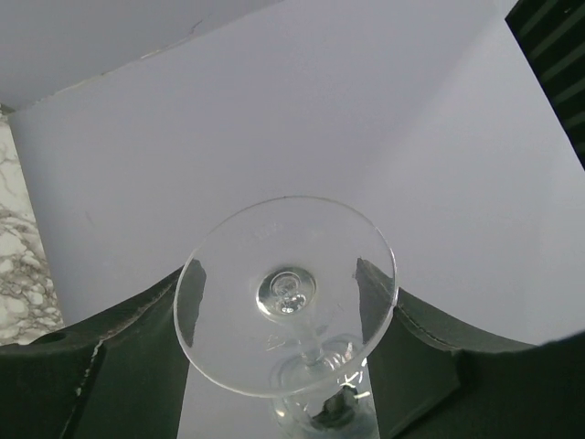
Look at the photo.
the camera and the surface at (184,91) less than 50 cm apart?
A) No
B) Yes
A

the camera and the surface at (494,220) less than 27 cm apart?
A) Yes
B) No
B

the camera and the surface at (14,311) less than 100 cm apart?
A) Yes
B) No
A

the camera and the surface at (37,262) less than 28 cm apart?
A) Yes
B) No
B

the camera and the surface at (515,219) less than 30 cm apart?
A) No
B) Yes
A

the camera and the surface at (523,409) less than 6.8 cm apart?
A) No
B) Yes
B

